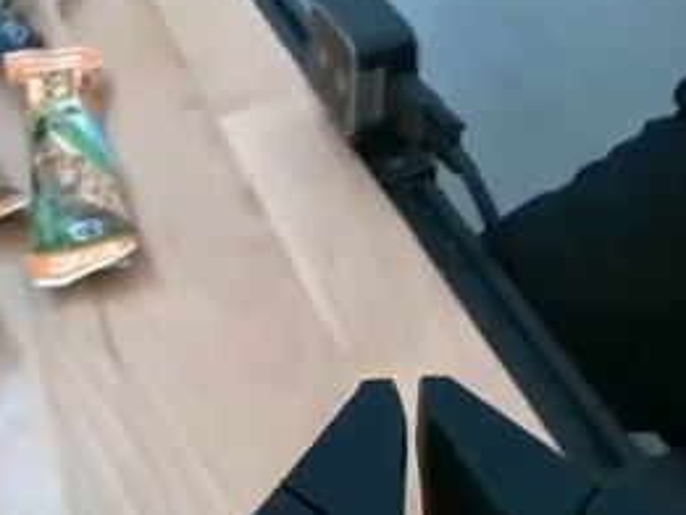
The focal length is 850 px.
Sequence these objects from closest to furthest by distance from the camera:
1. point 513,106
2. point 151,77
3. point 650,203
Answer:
point 151,77 → point 650,203 → point 513,106

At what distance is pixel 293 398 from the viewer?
0.268m

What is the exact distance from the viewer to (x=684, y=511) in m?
0.224

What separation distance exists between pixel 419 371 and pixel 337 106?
0.389 ft

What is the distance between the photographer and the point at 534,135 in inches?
64.73

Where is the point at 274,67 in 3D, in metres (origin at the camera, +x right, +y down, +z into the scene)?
(-0.031, -0.087, 0.387)

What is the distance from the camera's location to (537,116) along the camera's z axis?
5.512 feet

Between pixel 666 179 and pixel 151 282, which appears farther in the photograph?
pixel 666 179

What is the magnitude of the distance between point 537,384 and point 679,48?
5.726ft

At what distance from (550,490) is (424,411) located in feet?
0.081

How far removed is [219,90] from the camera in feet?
1.236

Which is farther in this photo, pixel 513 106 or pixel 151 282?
pixel 513 106

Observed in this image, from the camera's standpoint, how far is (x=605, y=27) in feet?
6.162

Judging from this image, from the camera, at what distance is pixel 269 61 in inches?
15.30

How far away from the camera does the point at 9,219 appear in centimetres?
33.0

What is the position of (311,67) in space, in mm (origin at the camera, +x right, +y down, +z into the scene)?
(-13, -79, 351)

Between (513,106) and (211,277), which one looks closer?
(211,277)

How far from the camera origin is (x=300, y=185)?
333mm

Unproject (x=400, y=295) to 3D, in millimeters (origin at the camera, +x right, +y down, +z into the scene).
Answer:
(19, 13, 293)

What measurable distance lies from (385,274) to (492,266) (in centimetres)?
3.8

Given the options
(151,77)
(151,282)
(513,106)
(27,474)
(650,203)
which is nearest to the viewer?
(27,474)

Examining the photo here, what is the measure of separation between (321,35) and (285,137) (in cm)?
4.6

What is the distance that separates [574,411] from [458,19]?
176.8 centimetres
